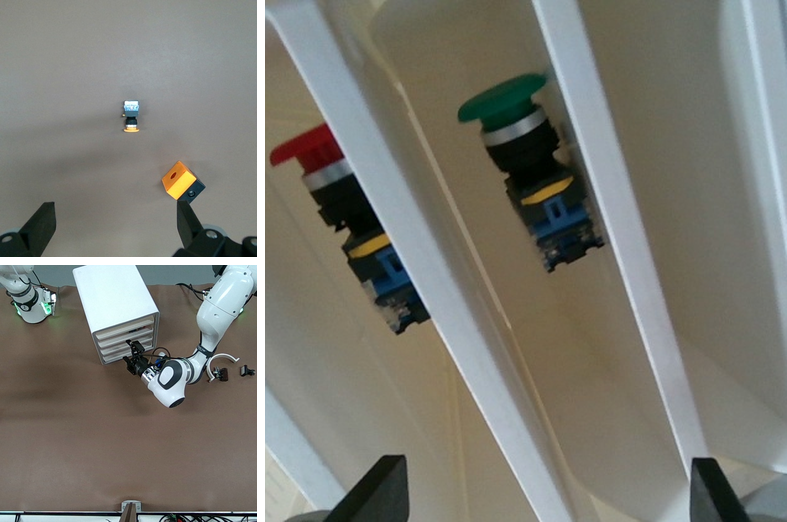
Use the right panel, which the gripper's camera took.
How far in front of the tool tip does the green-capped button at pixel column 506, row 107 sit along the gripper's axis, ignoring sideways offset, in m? 0.03 m.
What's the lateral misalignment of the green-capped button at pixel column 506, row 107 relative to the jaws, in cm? Left by 2 cm.
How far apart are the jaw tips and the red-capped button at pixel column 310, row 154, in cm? 14 cm.
